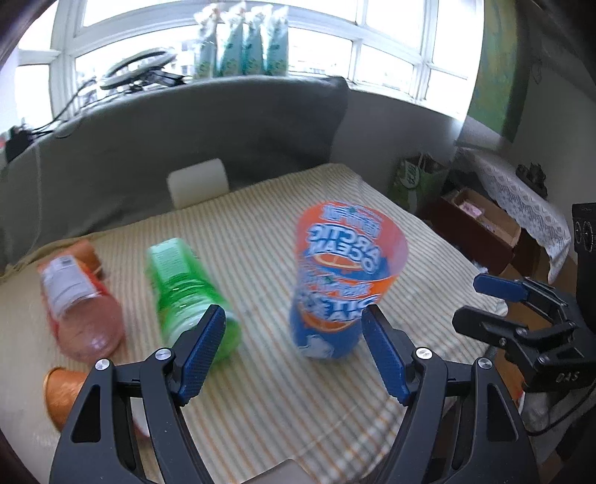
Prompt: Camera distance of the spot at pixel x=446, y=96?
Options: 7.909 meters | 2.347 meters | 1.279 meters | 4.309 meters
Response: 1.279 meters

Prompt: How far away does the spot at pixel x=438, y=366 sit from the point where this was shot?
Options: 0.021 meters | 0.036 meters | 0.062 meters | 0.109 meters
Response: 0.062 meters

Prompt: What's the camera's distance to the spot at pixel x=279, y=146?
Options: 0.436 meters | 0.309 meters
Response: 0.436 meters

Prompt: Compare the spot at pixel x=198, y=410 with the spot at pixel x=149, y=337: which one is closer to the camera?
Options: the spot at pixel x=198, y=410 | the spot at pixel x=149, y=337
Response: the spot at pixel x=198, y=410

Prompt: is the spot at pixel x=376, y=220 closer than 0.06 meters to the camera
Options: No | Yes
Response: No

